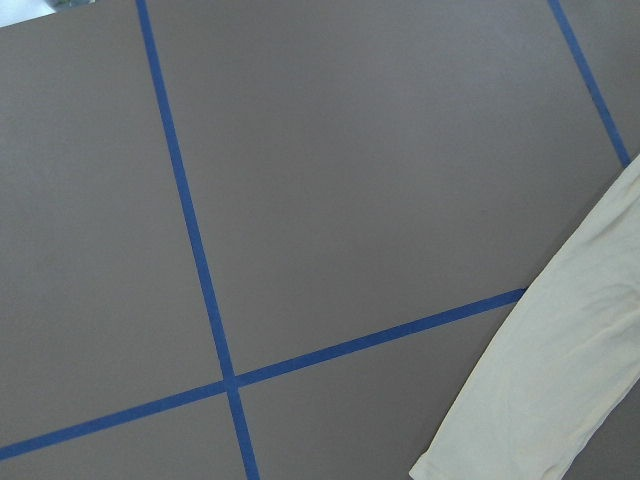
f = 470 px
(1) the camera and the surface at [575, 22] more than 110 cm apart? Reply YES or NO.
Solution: NO
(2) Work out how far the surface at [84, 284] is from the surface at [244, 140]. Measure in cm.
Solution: Somewhere around 19 cm.
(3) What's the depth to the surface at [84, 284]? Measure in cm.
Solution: It's roughly 41 cm from the lens.
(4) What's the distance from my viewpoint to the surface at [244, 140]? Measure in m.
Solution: 0.44 m.
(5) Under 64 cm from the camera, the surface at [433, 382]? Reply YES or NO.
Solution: YES
